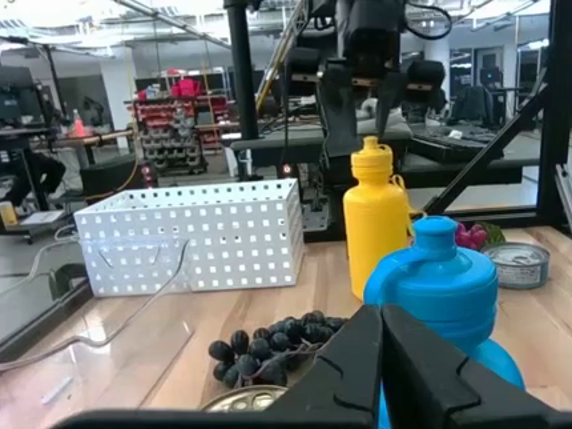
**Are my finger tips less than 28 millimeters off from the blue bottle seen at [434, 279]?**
nope

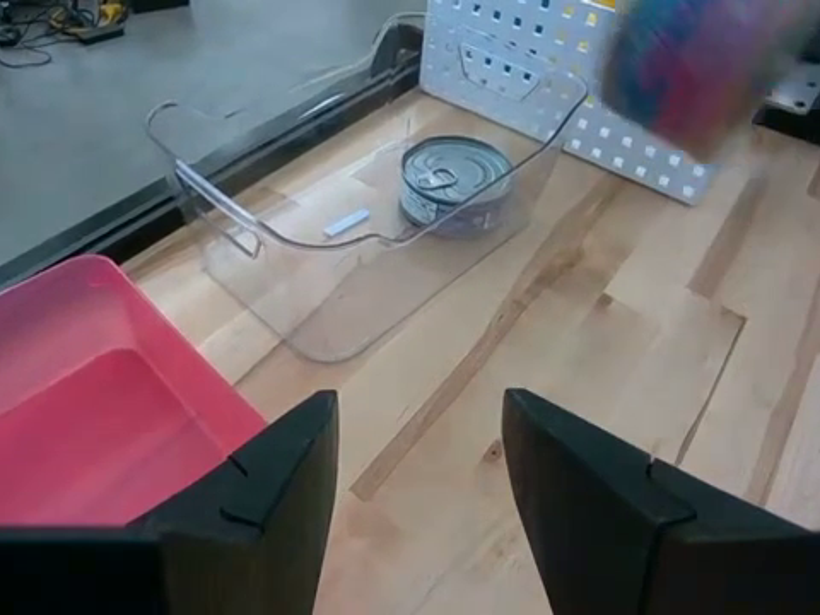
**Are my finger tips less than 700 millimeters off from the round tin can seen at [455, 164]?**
yep

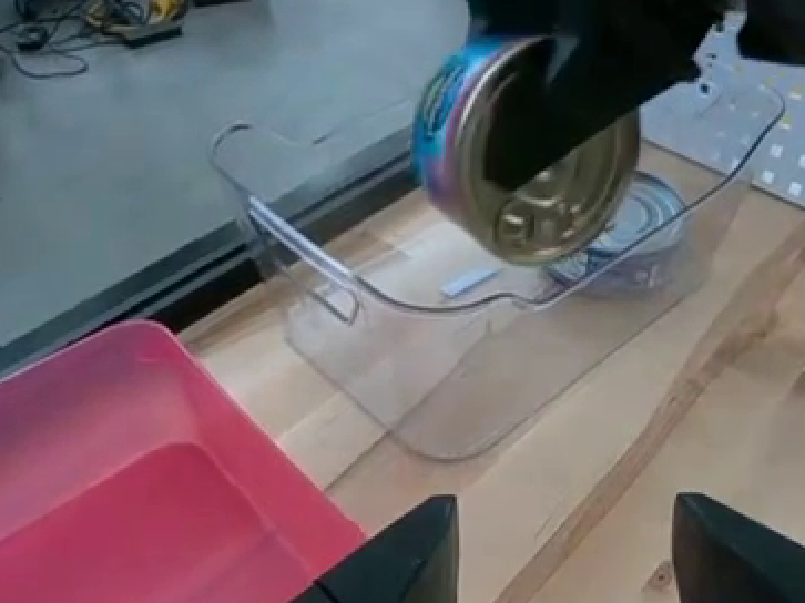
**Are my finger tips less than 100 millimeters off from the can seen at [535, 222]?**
nope

